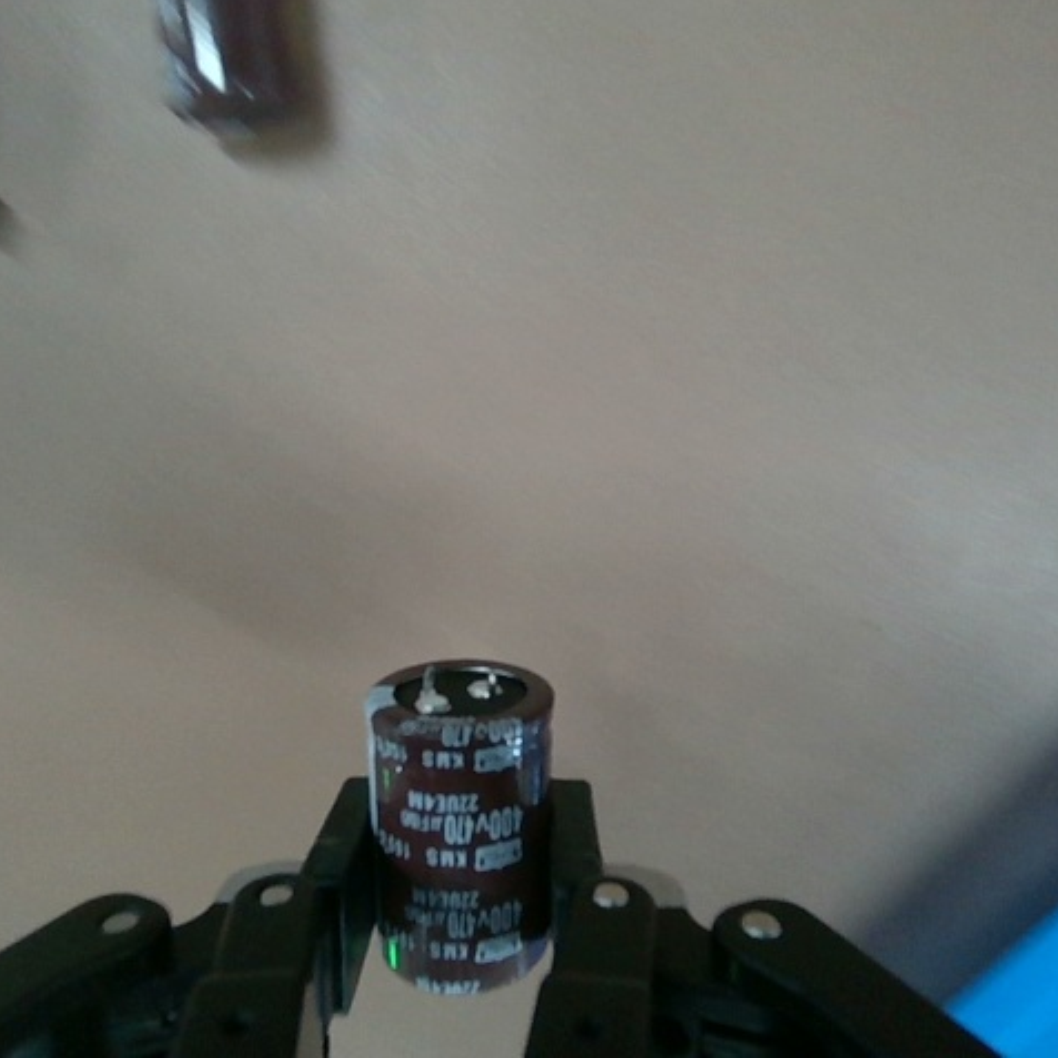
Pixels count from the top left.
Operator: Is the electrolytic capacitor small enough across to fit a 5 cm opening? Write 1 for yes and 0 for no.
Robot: 1
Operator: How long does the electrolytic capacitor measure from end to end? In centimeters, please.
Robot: 5.3 cm
